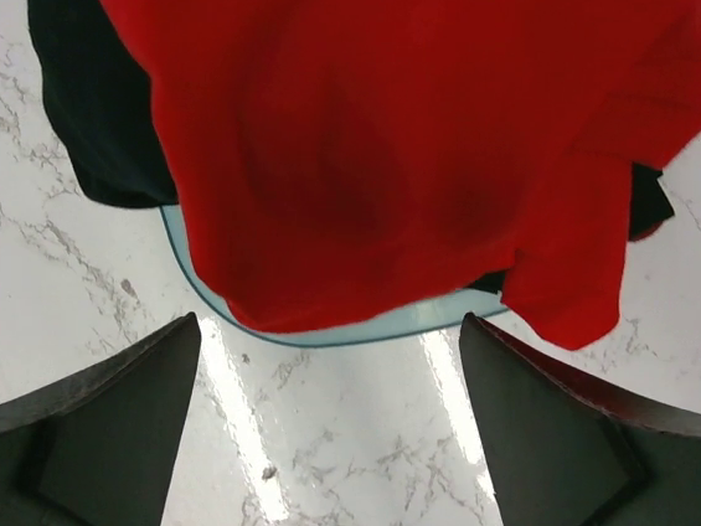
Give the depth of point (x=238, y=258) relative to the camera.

It's about 14.0 cm away.

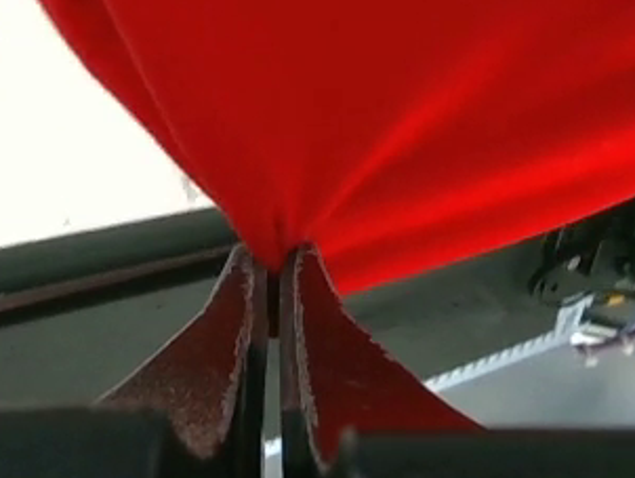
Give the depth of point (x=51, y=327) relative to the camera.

It's about 34.0 cm away.

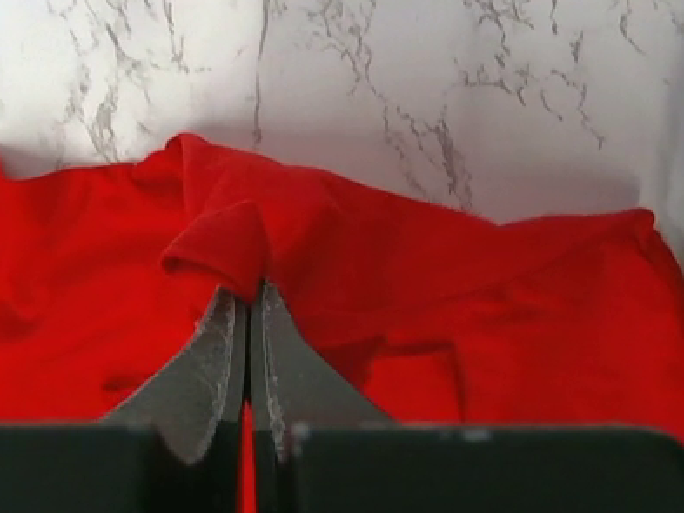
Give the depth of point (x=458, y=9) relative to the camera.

It's about 24.8 cm away.

